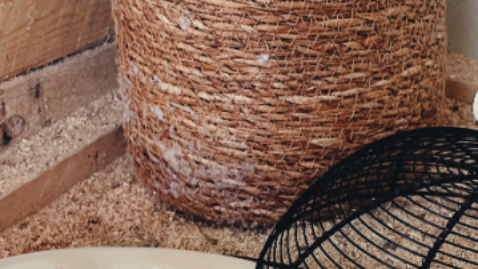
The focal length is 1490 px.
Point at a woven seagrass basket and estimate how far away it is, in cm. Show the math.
Pixel: (272, 75)
Edge pixels: (129, 112), (446, 28)
Apparent size = sqrt((446 - 129)^2 + (112 - 28)^2) = 328 px
Physical size ≈ 18.3 cm
Distance from the camera = focal length * physical size / apparent size = 1490 * 18.3 / 328 = 83.1 cm
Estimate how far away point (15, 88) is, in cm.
93.5
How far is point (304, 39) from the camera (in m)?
0.800
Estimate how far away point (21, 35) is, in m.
0.931
